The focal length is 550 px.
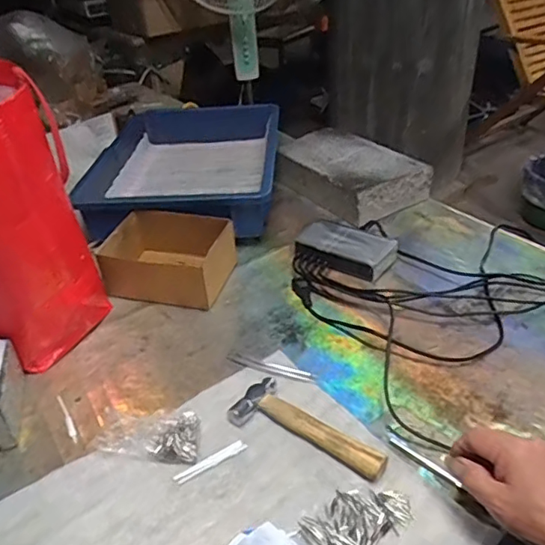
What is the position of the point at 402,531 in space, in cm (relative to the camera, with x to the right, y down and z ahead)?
(10.6, 21.1, 45.1)

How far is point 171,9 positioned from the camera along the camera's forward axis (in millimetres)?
1397

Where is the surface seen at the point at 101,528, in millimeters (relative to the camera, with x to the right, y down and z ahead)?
(-146, 218, 470)

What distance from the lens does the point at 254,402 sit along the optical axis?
0.556 m

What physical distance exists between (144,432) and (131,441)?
1.4 cm

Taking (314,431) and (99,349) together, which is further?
(99,349)

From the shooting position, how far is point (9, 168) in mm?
510

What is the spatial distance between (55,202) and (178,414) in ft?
0.834

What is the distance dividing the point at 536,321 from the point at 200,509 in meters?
0.419

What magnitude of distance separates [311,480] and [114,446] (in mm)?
184

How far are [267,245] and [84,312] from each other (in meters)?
0.273

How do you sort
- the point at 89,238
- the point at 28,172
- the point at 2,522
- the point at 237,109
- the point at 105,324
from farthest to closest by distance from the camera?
the point at 237,109 > the point at 89,238 > the point at 105,324 > the point at 28,172 > the point at 2,522

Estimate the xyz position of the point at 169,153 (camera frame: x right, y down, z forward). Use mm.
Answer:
(-192, -222, 1033)

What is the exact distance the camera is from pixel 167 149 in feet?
3.420

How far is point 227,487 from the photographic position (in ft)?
1.618

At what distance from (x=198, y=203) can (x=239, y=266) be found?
0.104m

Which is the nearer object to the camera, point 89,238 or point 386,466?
point 386,466

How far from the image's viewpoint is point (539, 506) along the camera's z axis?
0.376m

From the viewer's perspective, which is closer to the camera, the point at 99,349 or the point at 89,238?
the point at 99,349

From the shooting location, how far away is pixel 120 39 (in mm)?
1469

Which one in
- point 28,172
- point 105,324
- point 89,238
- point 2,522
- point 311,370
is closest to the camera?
point 2,522

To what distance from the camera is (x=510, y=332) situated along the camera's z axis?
62.3cm

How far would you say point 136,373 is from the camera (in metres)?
0.609
